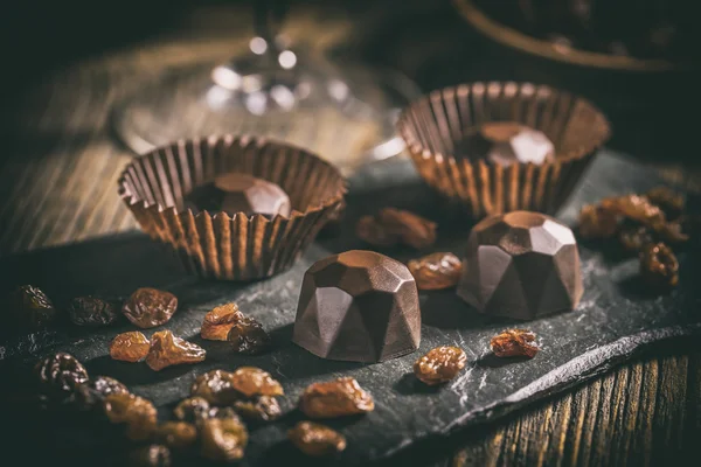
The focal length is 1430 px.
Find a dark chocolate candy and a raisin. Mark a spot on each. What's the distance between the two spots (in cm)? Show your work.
Dark chocolate candy: at (358, 308), depth ≈ 30.9 cm
Raisin: at (335, 399), depth ≈ 29.6 cm
Difference in the image plane ≈ 1.9 cm
Depth difference = 30.9 − 29.6 = 1.3 cm
Total distance = √(difference in the image plane² + depth difference²) = √(1.9² + 1.3²) = 2.3 cm
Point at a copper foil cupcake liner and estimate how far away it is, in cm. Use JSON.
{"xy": [221, 229], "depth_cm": 33.1}
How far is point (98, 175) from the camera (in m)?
0.413
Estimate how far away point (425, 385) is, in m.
0.308
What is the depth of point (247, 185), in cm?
34.7
